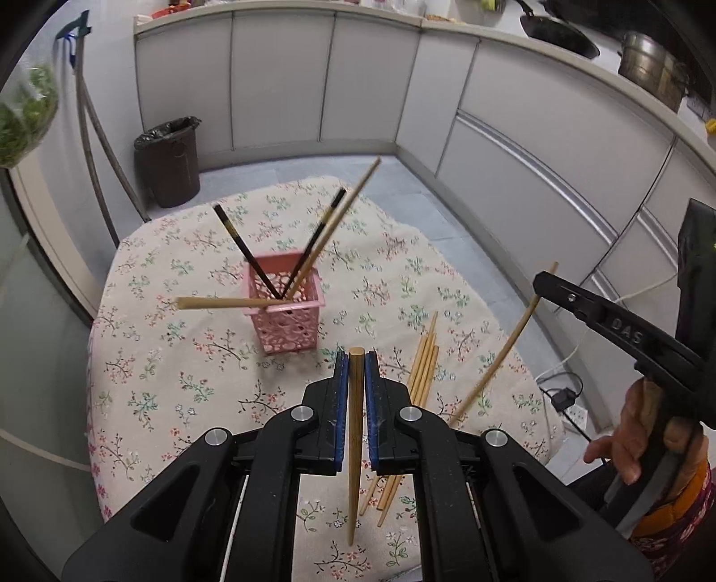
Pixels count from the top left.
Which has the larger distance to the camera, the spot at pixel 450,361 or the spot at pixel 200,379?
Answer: spot at pixel 450,361
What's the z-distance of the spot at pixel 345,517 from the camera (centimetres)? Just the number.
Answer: 21.3
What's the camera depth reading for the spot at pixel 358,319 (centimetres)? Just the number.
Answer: 37.1
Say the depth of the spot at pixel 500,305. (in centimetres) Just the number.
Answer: 79.5
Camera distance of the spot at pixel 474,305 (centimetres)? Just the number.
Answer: 41.2
